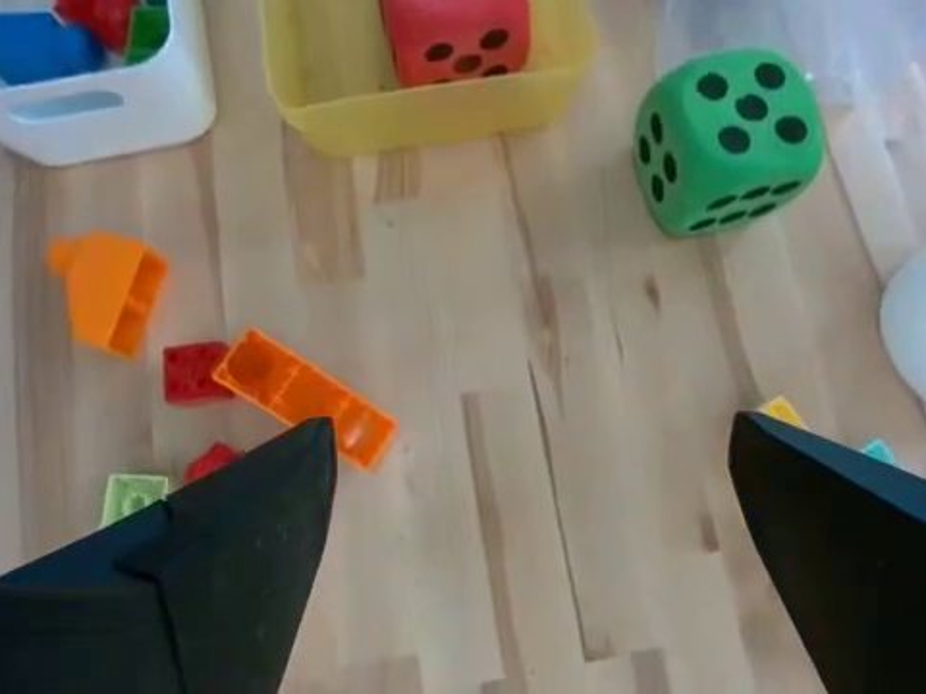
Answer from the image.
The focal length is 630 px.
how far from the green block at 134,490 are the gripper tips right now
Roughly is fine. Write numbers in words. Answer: Three hundred three millimetres.
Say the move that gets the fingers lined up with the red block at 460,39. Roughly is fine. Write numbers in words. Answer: Twenty-seven millimetres to the left and ninety-one millimetres up.
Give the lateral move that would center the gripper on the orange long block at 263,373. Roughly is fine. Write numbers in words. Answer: One hundred twenty-seven millimetres to the left.
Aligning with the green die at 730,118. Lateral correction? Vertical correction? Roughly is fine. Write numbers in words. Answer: One hundred fifteen millimetres to the right and fifty-one millimetres up.
